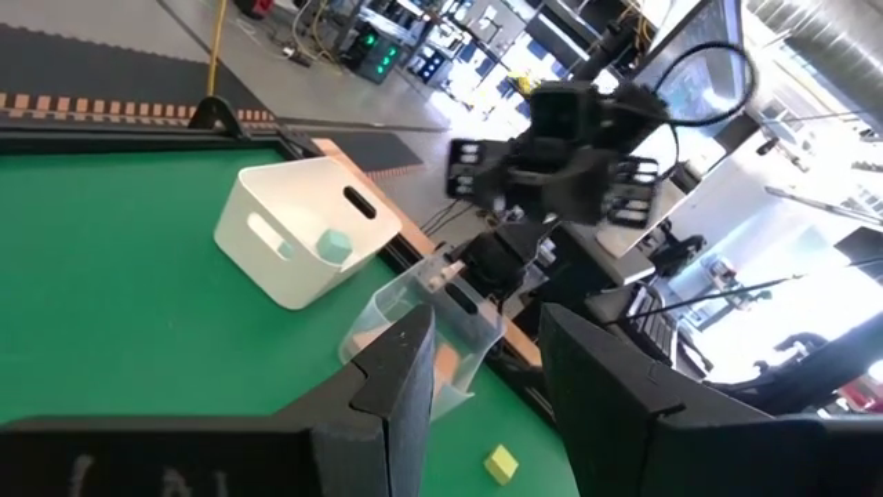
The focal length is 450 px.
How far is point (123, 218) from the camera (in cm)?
40.8
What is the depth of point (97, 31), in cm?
215.2
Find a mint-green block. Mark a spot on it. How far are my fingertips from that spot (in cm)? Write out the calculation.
Where the fingertips would meet: at (486, 330), depth ≈ 11.0 cm
Mint-green block: at (331, 247), depth ≈ 54.0 cm
Ahead = object depth - fingertip depth = 54.0 - 11.0 = 43.0 cm
Right of the fingertips ≈ -14.7 cm
Down from the fingertips ≈ -2.5 cm
Straight-line distance = √(ahead² + right² + down²) = √(43.0² + (-14.7)² + (-2.5)²) = 45.5 cm
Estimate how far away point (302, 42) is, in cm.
407.0
